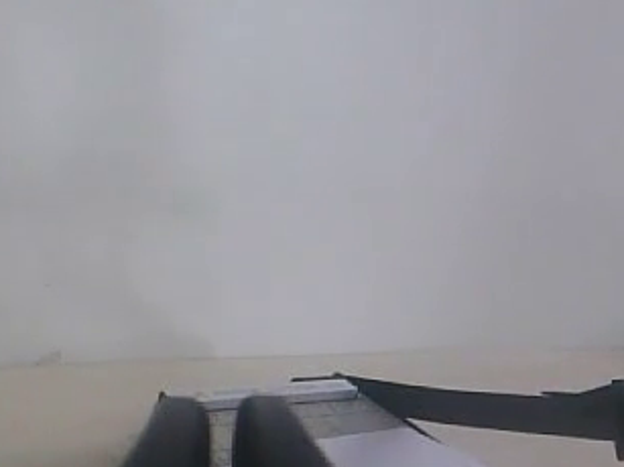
From the lens, pixel (177, 463) is about 9.5 cm away.
Along the optical axis, pixel (248, 378) is offset behind pixel (59, 118) by 13.5 cm.
By my estimate, pixel (326, 118) is 82.6 cm from the camera.
